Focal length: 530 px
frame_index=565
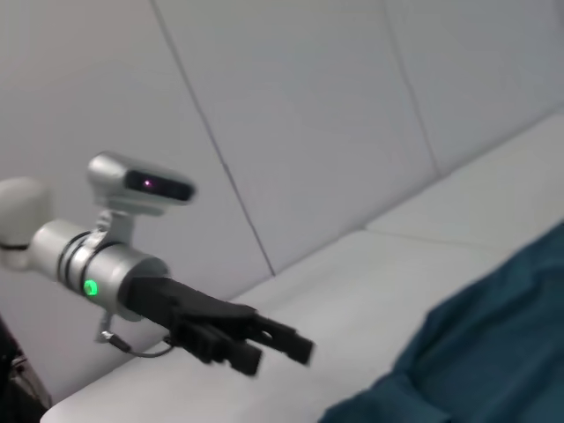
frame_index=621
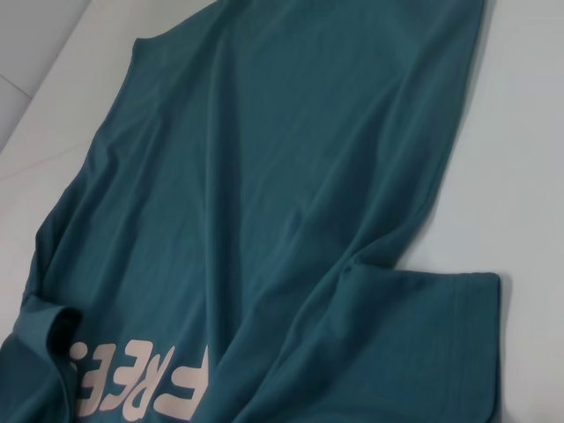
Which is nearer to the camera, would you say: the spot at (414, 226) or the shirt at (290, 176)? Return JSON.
{"answer": "spot at (414, 226)"}
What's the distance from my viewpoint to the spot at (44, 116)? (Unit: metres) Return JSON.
{"answer_m": 0.897}
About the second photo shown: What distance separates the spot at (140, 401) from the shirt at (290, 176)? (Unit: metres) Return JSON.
{"answer_m": 0.181}
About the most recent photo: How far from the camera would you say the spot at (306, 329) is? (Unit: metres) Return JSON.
{"answer_m": 0.295}
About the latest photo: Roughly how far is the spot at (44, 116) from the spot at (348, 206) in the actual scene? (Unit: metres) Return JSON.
{"answer_m": 0.736}
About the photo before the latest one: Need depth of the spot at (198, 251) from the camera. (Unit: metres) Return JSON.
{"answer_m": 0.885}
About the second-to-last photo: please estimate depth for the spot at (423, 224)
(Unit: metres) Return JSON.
{"answer_m": 0.856}
